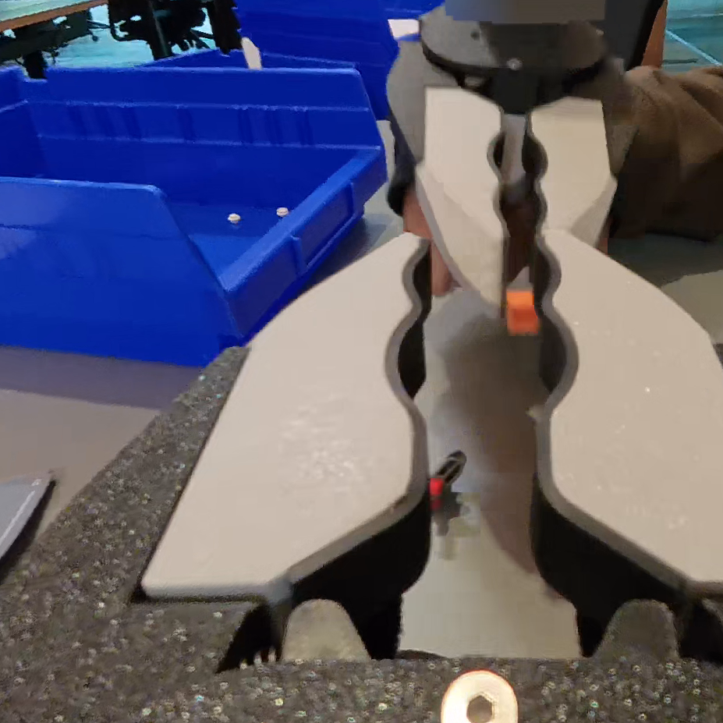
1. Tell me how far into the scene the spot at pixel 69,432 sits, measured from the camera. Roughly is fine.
Estimated at 32 centimetres.
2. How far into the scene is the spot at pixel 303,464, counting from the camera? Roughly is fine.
The camera is 8 centimetres from the spot at pixel 303,464.
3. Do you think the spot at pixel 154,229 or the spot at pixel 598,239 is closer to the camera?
The closer one is the spot at pixel 598,239.
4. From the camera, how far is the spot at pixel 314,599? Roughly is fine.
Roughly 7 centimetres.
